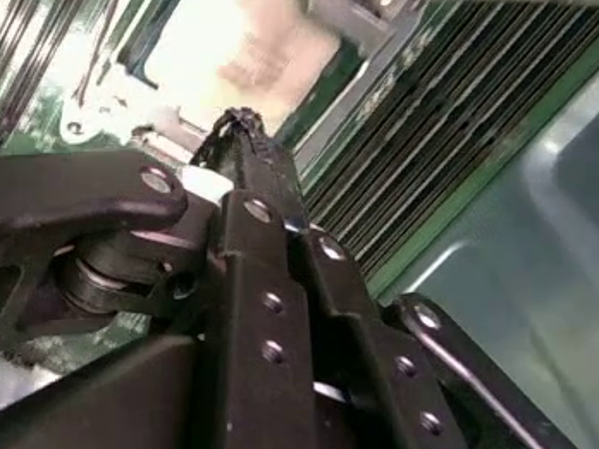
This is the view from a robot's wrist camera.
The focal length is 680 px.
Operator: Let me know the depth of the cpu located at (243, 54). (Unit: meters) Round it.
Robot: 0.19 meters
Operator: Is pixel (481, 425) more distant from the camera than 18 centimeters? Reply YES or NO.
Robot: NO
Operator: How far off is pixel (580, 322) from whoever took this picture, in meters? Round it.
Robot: 0.18 meters
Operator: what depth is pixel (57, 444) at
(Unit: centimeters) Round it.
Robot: 6 centimeters
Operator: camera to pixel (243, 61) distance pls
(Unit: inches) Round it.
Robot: 7 inches
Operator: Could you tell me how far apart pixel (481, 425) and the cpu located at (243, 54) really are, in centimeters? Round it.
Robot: 12 centimeters
